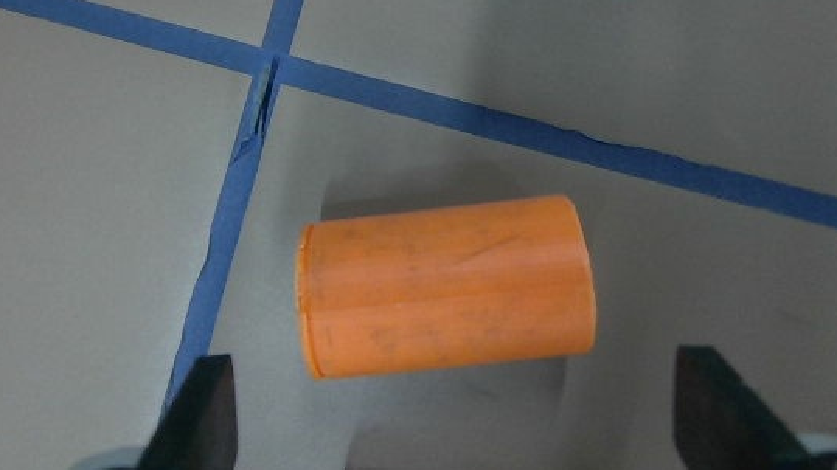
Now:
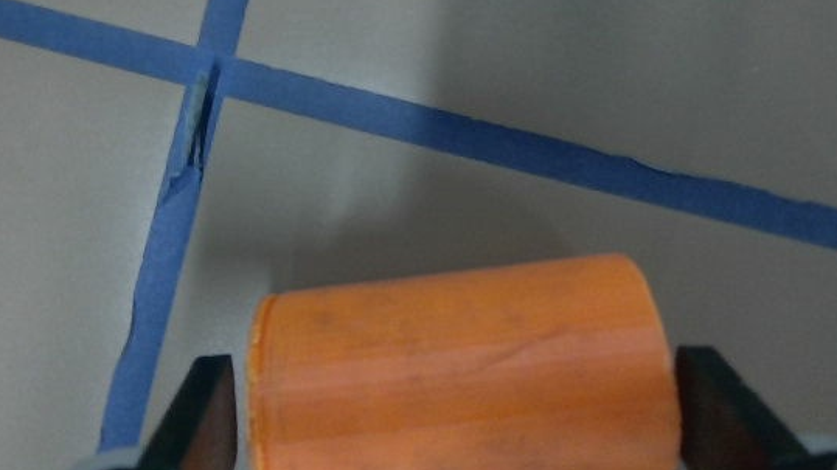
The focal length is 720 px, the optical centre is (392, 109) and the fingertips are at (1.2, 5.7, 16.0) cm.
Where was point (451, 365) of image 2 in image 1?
[437, 260]
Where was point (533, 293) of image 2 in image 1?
[496, 216]
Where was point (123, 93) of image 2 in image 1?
[207, 80]
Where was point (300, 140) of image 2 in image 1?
[336, 117]
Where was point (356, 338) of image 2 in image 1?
[372, 244]
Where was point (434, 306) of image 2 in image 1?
[426, 224]
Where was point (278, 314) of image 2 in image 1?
[318, 231]
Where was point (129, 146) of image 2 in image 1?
[209, 119]
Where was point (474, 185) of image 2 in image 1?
[464, 151]
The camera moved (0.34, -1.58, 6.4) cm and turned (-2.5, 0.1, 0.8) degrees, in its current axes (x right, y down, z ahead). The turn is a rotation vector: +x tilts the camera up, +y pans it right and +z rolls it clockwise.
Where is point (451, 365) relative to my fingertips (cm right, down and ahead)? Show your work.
In image 1: (437, 260)
Lens distortion: small
Without the rotation = (437, 260) rotated by (2.5, -0.1, -0.8) degrees = (437, 227)
Parallax in y = 227 - 365 = -138 px
Pixels from centre = 227 - 109 = 118 px
Depth = (focal length × move down - pixels from centre × move ahead) / parallax = (720 × (-1.58) - 118 × 6.4) / (-138) = (-1137.6 - 755.2) / (-138) = -1892.8 / (-138) = 13.7 cm
Right of the camera = (x - centre x) × depth / focal length = (451 - 392) × 13.7 / 720 = 1.1 cm
Down from the camera = (y - centre y) × depth / focal length = (365 - 109) × 13.7 / 720 = 4.9 cm
From the fingertips = (right, down, depth) - fingertips = (1.1, 4.9, 13.7) - (1.2, 5.7, 16.0) = (-0.1, -0.8, -2.3) cm
Between the fingers? maybe
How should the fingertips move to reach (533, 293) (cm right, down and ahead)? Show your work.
In image 1: (496, 216)
Lens distortion: small
Without the rotation = (496, 216) rotated by (2.5, -0.1, -0.8) degrees = (495, 183)
Parallax in y = 183 - 293 = -110 px
Pixels from centre = 183 - 109 = 74 px
Depth = (focal length × move down - pixels from centre × move ahead) / parallax = (720 × (-1.58) - 74 × 6.4) / (-110) = (-1137.6 - 473.6) / (-110) = -1611.2 / (-110) = 14.6 cm
Right of the camera = (x - centre x) × depth / focal length = (533 - 392) × 14.6 / 720 = 2.9 cm
Down from the camera = (y - centre y) × depth / focal length = (293 - 109) × 14.6 / 720 = 3.7 cm
From the fingertips = (right, down, depth) - fingertips = (2.9, 3.7, 14.6) - (1.2, 5.7, 16.0) = (1.7, -2.0, -1.4) cm
Between the fingers? no
